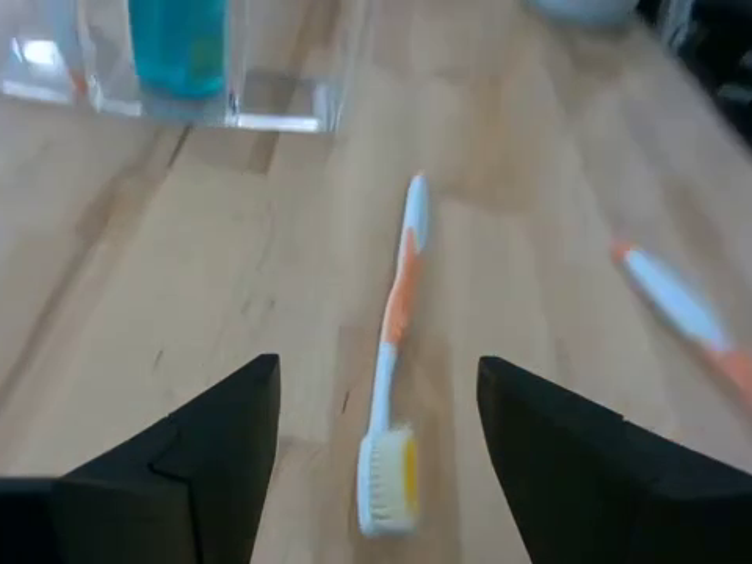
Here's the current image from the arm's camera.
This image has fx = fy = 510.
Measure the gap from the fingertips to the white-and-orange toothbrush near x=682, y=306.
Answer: about 7.5 in
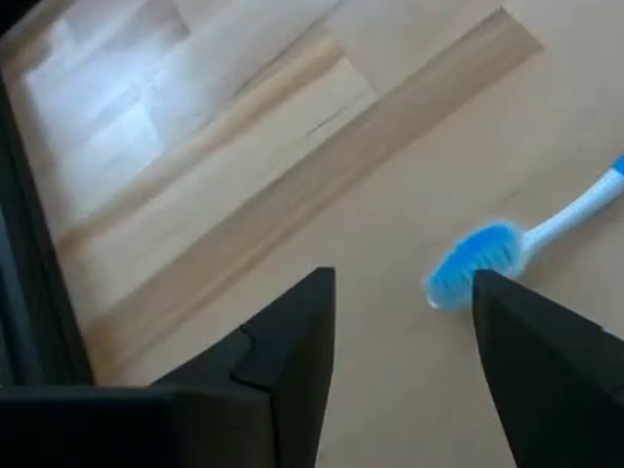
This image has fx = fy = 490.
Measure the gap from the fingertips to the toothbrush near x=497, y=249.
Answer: about 1.7 in
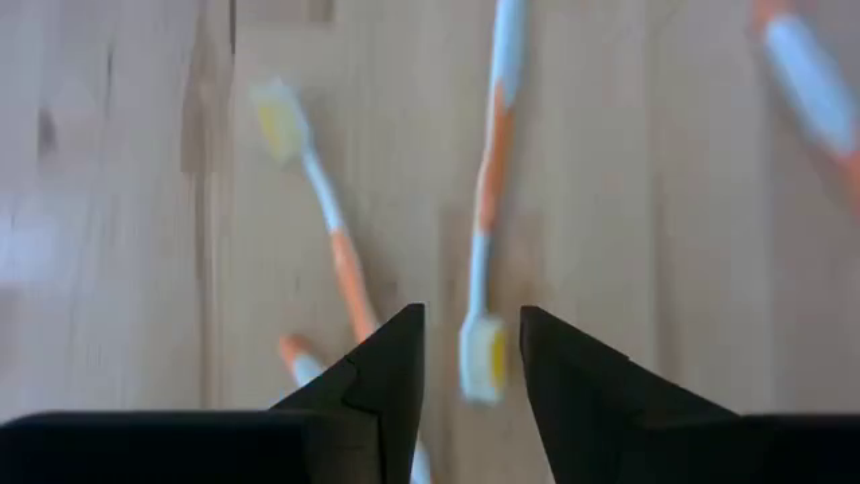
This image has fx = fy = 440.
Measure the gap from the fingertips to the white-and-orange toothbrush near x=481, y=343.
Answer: about 2.3 in
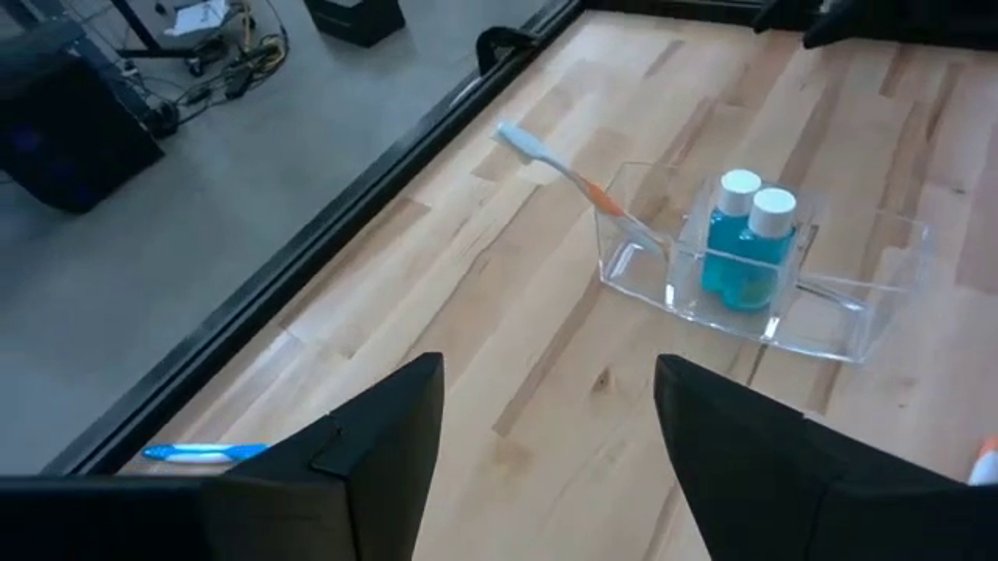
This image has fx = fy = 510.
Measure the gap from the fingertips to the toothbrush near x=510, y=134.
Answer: about 8.1 in
